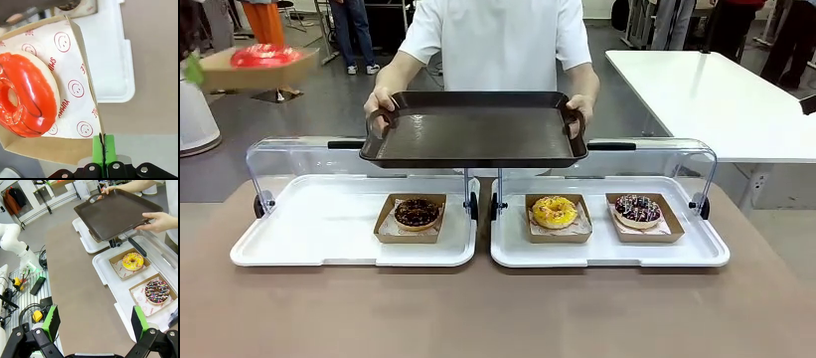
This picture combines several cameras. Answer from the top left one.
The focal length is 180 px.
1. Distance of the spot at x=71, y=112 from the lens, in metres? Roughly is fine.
0.18 metres
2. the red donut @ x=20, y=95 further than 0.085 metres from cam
Yep
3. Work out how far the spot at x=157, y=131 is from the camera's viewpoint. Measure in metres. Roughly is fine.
0.55 metres
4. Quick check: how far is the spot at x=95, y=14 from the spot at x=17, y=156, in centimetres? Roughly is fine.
260 centimetres
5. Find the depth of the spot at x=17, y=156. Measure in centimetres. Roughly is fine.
245 centimetres
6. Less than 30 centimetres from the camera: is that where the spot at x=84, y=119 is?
Yep
